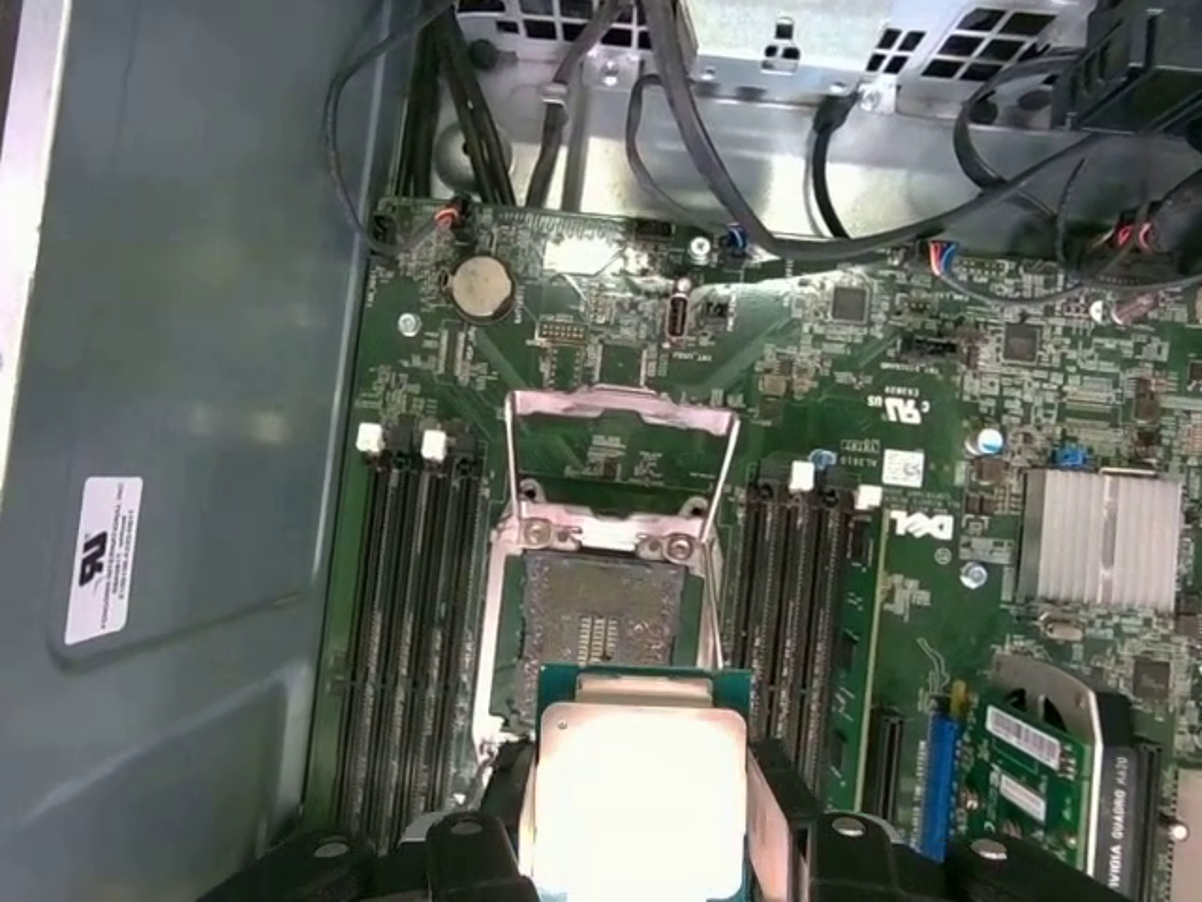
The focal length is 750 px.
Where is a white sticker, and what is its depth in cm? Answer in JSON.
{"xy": [102, 572], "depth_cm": 13.8}
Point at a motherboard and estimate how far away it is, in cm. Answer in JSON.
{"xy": [645, 442], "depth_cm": 24.7}
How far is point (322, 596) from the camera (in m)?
0.244
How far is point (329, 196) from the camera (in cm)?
22.0
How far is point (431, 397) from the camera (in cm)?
24.9
